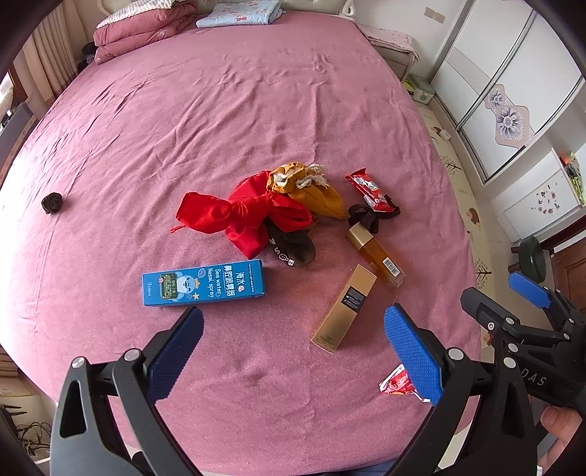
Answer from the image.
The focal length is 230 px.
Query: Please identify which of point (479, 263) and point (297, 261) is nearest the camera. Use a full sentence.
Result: Of point (297, 261) and point (479, 263), the one nearer the lens is point (297, 261).
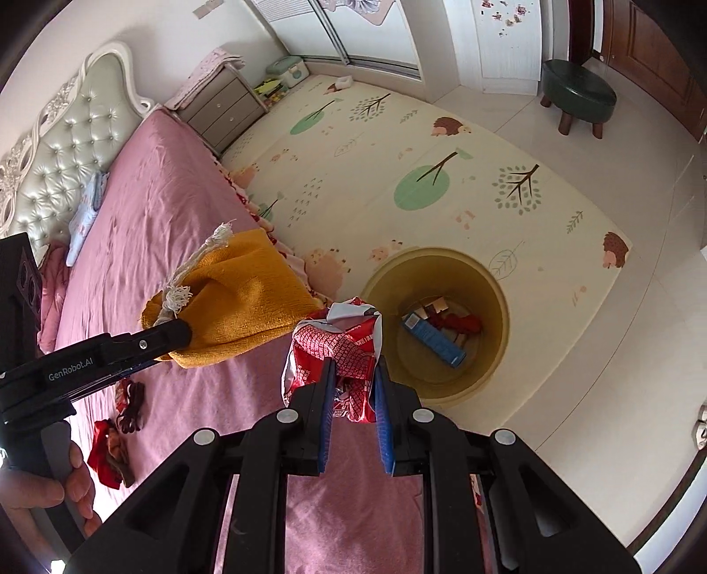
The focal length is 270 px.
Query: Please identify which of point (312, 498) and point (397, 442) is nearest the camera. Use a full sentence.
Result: Of point (397, 442) and point (312, 498), the one nearer the lens is point (397, 442).
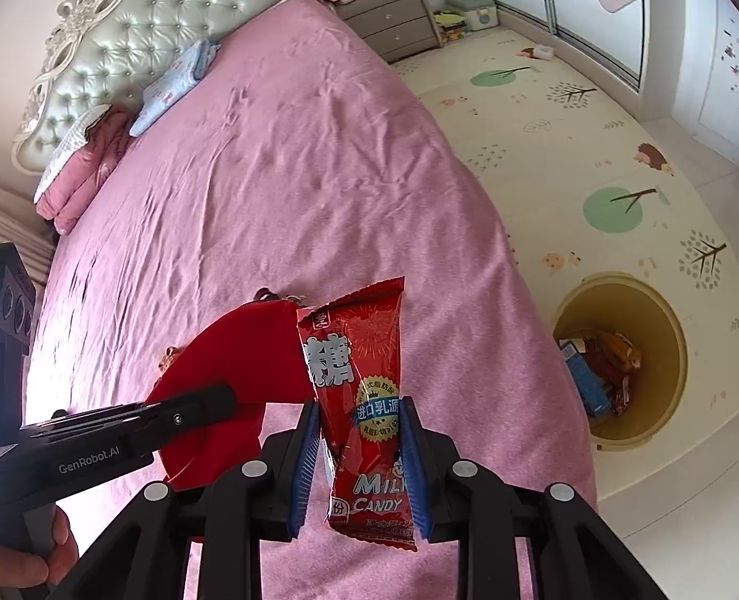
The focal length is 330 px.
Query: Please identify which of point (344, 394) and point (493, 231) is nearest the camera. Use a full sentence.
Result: Of point (493, 231) and point (344, 394), the one nearer the lens is point (344, 394).
